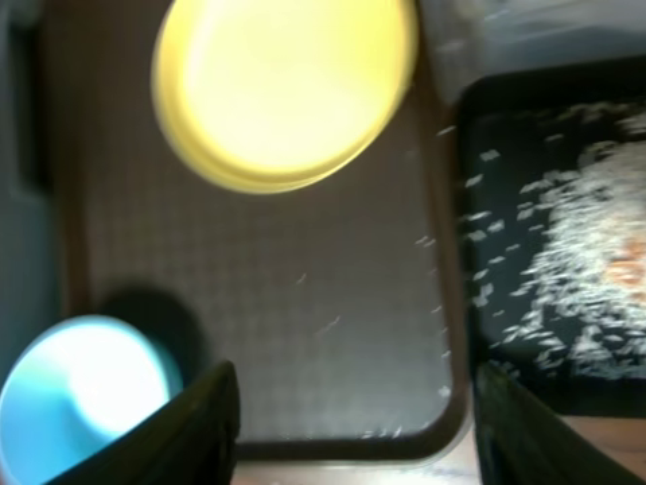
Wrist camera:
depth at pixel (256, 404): 31.3 cm
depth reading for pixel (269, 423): 31.0 cm
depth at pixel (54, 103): 37.5 cm
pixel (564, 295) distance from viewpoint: 25.4 cm
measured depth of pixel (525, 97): 25.5 cm
